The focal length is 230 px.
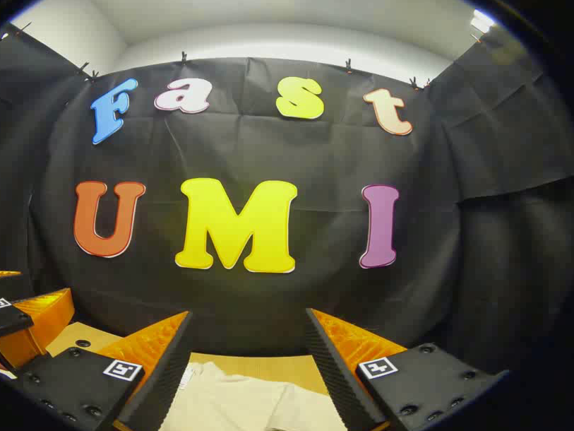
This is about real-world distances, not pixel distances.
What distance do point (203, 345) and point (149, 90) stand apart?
1071mm

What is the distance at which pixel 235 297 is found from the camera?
1.999ft

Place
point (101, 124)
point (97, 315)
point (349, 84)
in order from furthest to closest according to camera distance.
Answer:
point (349, 84) → point (101, 124) → point (97, 315)

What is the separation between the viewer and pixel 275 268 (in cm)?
63.5

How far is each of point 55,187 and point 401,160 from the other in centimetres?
137.3

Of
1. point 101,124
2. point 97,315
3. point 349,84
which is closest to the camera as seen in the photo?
point 97,315

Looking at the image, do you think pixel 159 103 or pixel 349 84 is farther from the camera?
pixel 349 84

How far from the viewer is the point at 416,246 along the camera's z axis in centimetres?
72.1

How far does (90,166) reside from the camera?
0.59 metres

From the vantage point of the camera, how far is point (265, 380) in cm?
45.6

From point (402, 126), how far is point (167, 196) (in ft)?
3.15

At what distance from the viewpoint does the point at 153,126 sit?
64.0 centimetres

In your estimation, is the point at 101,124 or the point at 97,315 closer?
the point at 97,315

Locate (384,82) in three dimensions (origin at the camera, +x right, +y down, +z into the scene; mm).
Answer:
(513, -723, 862)

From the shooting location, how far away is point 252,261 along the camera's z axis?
63.0 cm

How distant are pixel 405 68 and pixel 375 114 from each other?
0.69 meters

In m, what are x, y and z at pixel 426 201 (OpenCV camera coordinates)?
(0.543, -0.056, 0.757)

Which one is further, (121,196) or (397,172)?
(397,172)

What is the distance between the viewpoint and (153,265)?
23.25 inches

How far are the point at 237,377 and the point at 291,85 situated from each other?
1.15m

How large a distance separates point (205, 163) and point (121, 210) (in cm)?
33.5

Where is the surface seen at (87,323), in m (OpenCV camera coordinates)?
(-0.718, 0.479, 0.502)

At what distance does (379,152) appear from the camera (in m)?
0.77
